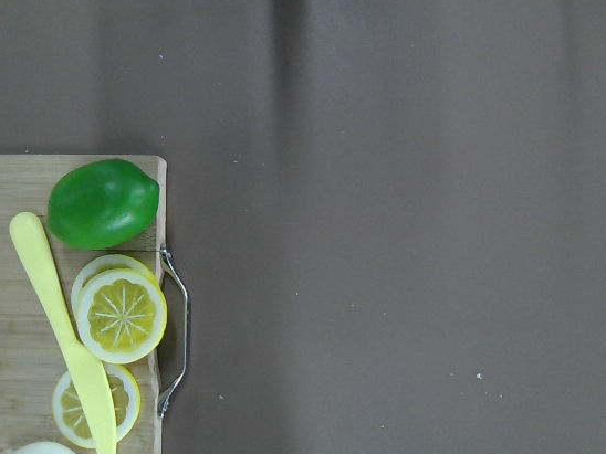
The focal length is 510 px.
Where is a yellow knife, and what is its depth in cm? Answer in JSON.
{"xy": [28, 235], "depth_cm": 33.8}
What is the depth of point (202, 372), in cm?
35.5
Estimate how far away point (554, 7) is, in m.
0.35
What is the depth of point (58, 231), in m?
0.31
